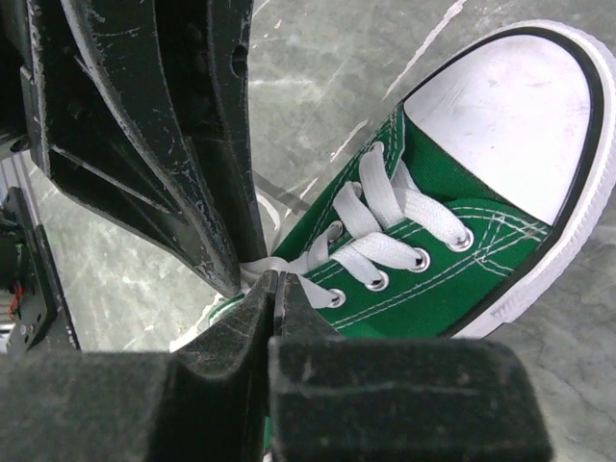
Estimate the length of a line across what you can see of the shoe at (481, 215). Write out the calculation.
Physical span ≈ 8.4 cm
Edge pixels: (385, 122), (551, 283)
Apparent span = √((551 - 385)² + (283 - 122)²) = 231 px
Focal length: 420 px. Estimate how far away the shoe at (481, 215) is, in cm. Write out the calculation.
Distance = focal length · physical span / apparent span = 420 · 8.4 / 231 = 15.3 cm
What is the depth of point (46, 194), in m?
0.462
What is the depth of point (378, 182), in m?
0.157
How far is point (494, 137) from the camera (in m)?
0.140
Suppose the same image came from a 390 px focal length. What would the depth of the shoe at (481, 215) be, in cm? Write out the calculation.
Distance = focal length · physical span / apparent span = 390 · 8.4 / 231 = 14.2 cm
